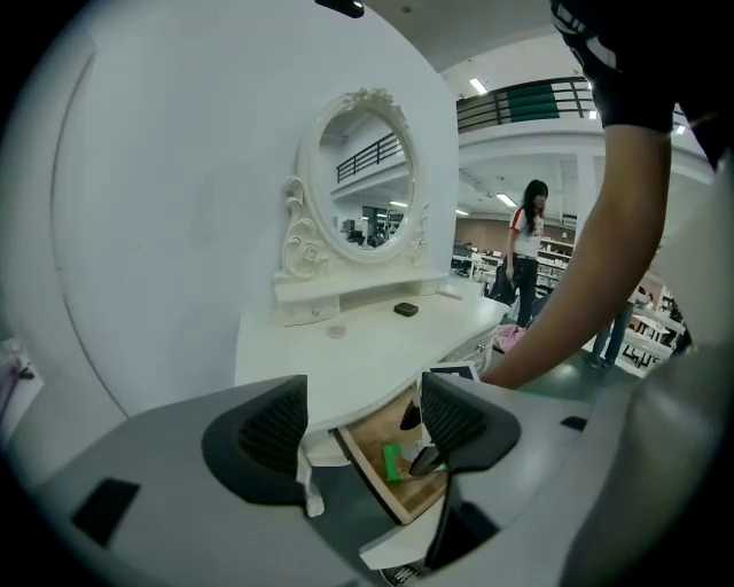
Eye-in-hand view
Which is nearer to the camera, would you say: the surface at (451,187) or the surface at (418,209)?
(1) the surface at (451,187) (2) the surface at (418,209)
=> (2)
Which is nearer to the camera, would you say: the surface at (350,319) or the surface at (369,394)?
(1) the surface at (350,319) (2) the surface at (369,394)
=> (2)
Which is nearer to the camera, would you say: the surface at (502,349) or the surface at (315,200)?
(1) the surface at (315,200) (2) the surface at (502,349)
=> (1)
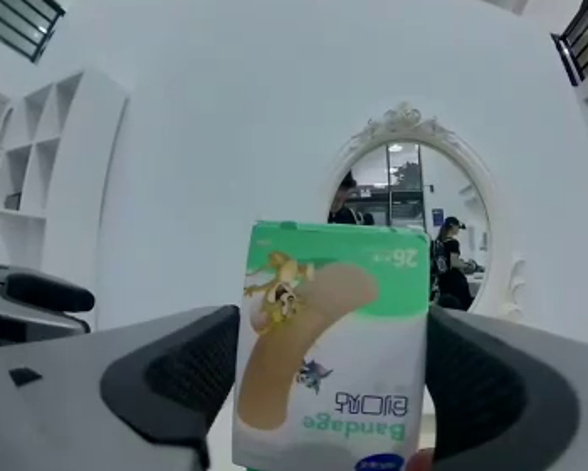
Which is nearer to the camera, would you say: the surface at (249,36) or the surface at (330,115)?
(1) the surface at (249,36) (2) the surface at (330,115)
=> (2)
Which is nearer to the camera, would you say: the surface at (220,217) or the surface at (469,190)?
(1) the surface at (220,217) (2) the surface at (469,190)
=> (2)
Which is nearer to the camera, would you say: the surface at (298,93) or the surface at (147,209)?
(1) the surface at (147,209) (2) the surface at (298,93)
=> (2)
